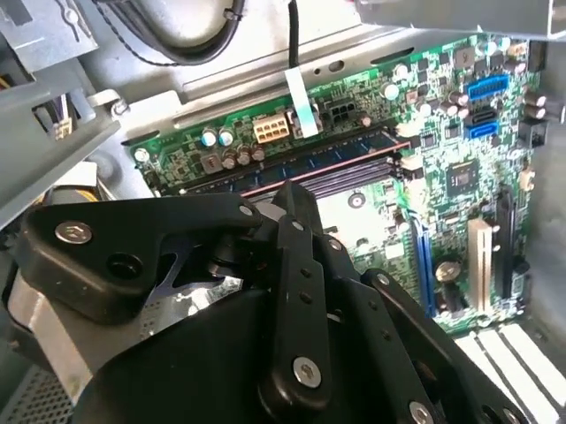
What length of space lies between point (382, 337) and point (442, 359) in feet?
0.078

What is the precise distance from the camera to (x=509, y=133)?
21.8 centimetres

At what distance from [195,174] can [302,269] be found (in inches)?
5.54

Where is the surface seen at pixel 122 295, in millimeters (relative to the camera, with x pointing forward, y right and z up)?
(64, -30, -16)

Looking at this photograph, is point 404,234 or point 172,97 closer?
point 172,97

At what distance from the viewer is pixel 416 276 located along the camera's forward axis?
27.1 centimetres

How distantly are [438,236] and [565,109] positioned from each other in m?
0.107

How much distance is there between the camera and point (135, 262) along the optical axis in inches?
2.85

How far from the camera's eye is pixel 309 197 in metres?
0.152

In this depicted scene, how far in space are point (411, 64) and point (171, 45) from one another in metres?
0.133

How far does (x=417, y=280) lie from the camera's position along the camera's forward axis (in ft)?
0.896

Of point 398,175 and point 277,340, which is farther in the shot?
point 398,175

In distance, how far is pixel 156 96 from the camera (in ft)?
0.640

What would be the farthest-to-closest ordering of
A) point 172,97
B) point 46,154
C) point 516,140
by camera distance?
point 516,140
point 172,97
point 46,154

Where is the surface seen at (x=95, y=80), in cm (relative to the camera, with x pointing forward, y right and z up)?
(19.7, -10.6, 7.4)

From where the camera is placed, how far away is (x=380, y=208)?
238 mm

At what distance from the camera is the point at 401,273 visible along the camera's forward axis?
0.881 ft

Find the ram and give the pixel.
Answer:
(340, 168)
